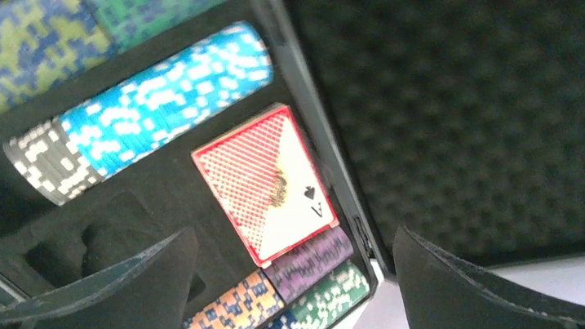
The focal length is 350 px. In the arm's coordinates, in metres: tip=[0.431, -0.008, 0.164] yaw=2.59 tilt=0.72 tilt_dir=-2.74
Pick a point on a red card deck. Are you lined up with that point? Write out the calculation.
Red card deck: at (263, 180)
Where the gripper would land if lowered straight down: (232, 182)
Error right in the picture: about 0.021 m
Error up in the picture: about -0.001 m
Picture right, in the arm's axes = (cos(yaw), sin(yaw)) = (cos(2.59), sin(2.59)) = (-0.852, 0.524)
Picture up, in the arm's axes = (-sin(yaw), cos(yaw)) = (-0.524, -0.852)
Move = error right * picture right + error up * picture up = 0.021 * (-0.852, 0.524) + (-0.001) * (-0.524, -0.852) = (-0.017, 0.012) m
Goal = tip + move = (0.431, -0.008) + (-0.017, 0.012) = (0.414, 0.004) m
Length of the move = sqrt((-0.017)^2 + 0.012^2) = 0.021 m
Lined up (within 0.02 m)? 0.021 >= 0.02, so no
